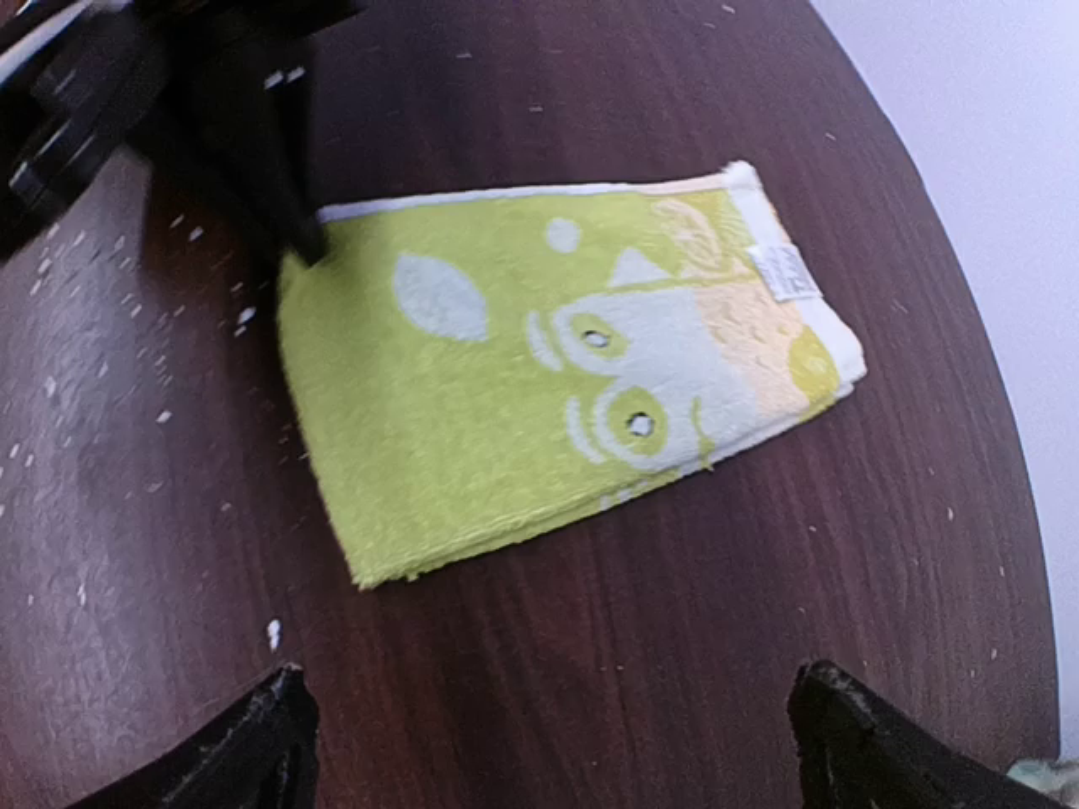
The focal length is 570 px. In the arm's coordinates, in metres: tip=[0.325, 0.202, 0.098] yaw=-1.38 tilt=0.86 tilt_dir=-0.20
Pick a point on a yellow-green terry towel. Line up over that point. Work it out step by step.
Yellow-green terry towel: at (515, 361)
Going straight down, the gripper lands at: (448, 663)
Gap right in the image ≈ 0.017 m
Gap up in the image ≈ 0.101 m
Image right, in the arm's axes = (cos(yaw), sin(yaw)) = (cos(-1.38), sin(-1.38)) = (0.190, -0.982)
Image up, in the arm's axes = (-sin(yaw), cos(yaw)) = (0.982, 0.190)
Move = gap right × image right + gap up × image up = 0.017 × (0.190, -0.982) + 0.101 × (0.982, 0.190) = (0.102, 0.002) m
Goal = tip + move = (0.325, 0.202) + (0.102, 0.002) = (0.427, 0.204) m
Length of the move = √(0.102² + 0.002²) = 0.102 m
Lined up to begin with (within 0.02 m)? 0.102 ≥ 0.02, so no
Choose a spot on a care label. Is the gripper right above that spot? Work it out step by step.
Care label: at (781, 265)
Going straight down, the gripper lands at: (448, 663)
Gap right in the image ≈ 0.161 m
Gap up in the image ≈ 0.179 m
Image right, in the arm's axes = (cos(yaw), sin(yaw)) = (cos(-1.38), sin(-1.38)) = (0.190, -0.982)
Image up, in the arm's axes = (-sin(yaw), cos(yaw)) = (0.982, 0.190)
Move = gap right × image right + gap up × image up = 0.161 × (0.190, -0.982) + 0.179 × (0.982, 0.190) = (0.206, -0.124) m
Goal = tip + move = (0.325, 0.202) + (0.206, -0.124) = (0.531, 0.078) m
Length of the move = √(0.206² + (-0.124)²) = 0.240 m
Lined up (within 0.02 m)? 0.240 ≥ 0.02, so no
